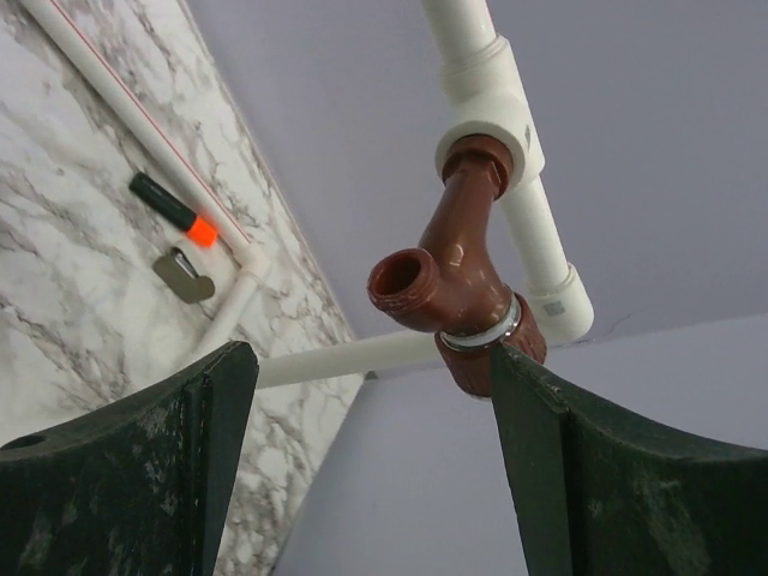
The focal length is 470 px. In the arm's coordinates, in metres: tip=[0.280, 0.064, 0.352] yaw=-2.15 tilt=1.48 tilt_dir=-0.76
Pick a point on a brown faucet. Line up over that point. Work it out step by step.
Brown faucet: at (441, 287)
Where the gripper would land: (369, 353)
Gap right in the picture ≈ -0.013 m (measured parallel to the ground, though from here the point appears right of the landing spot)
Gap up in the picture ≈ 0.009 m
Picture right, in the arm's axes = (cos(yaw), sin(yaw)) = (cos(-2.15), sin(-2.15)) = (-0.547, -0.837)
Picture up, in the arm's axes = (-sin(yaw), cos(yaw)) = (0.837, -0.547)
Move = gap right × picture right + gap up × picture up = -0.013 × (-0.547, -0.837) + 0.009 × (0.837, -0.547) = (0.015, 0.006) m
Goal = tip + move = (0.280, 0.064) + (0.015, 0.006) = (0.295, 0.070) m
Distance to move = √(0.015² + 0.006²) = 0.016 m
Lined up already (within 0.02 m)? 0.016 < 0.02, so yes
